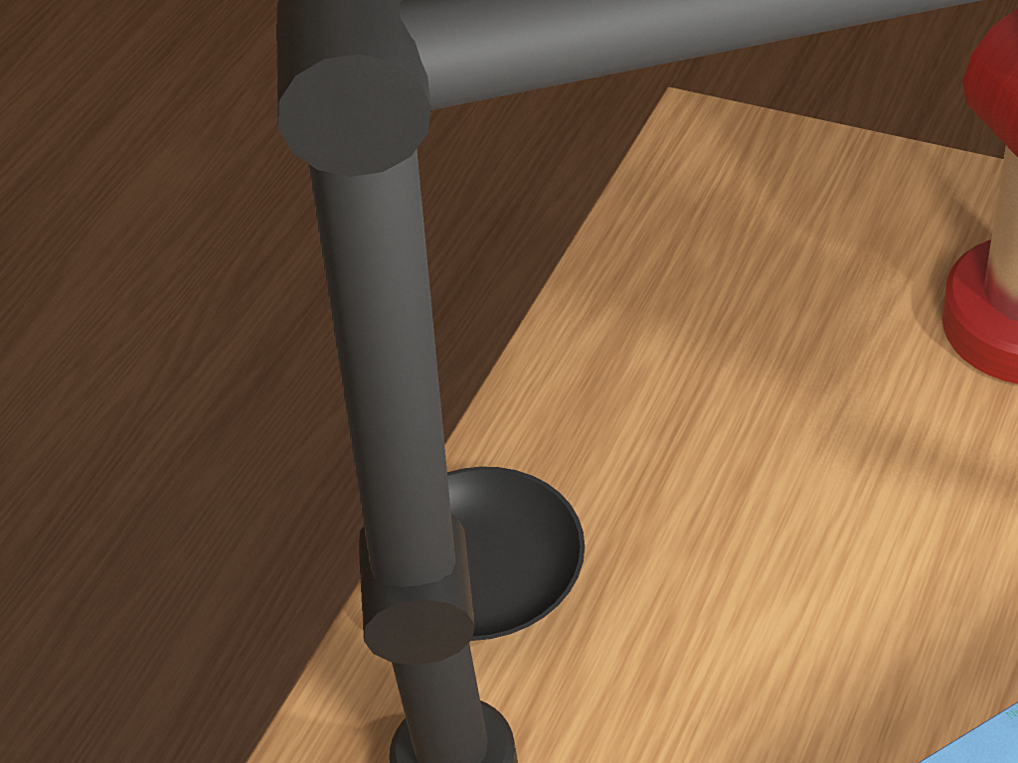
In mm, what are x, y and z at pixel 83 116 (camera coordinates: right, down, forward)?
(-673, -419, 2770)

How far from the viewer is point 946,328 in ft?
3.78

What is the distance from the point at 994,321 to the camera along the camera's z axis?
44.07 inches

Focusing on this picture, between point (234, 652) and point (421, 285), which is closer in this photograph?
point (421, 285)

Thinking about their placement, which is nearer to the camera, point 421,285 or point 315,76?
point 315,76

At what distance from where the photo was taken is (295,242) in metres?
2.52

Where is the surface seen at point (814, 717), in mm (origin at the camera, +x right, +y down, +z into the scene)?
(170, 188, 978)

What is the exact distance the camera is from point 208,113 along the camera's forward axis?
2.75m

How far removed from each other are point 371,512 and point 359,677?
27.7 cm

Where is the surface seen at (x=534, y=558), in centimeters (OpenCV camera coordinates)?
(1.5, 10.8, 106.4)

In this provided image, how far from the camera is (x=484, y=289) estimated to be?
2.42 metres

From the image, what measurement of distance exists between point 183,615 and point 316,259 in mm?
616

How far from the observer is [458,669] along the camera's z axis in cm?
86.7

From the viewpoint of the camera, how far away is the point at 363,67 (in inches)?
22.78

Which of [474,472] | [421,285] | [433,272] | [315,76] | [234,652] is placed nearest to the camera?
[315,76]

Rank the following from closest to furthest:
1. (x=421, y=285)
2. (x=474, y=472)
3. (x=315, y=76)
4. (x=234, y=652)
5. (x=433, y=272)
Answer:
1. (x=315, y=76)
2. (x=421, y=285)
3. (x=474, y=472)
4. (x=234, y=652)
5. (x=433, y=272)

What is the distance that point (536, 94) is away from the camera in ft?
8.87

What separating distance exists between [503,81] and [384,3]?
0.169 ft

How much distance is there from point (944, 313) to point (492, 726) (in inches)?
16.80

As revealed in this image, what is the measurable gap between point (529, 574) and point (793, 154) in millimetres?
423

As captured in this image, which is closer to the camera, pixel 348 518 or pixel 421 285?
pixel 421 285

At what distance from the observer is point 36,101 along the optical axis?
2.81 meters

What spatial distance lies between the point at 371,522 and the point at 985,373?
0.51 metres
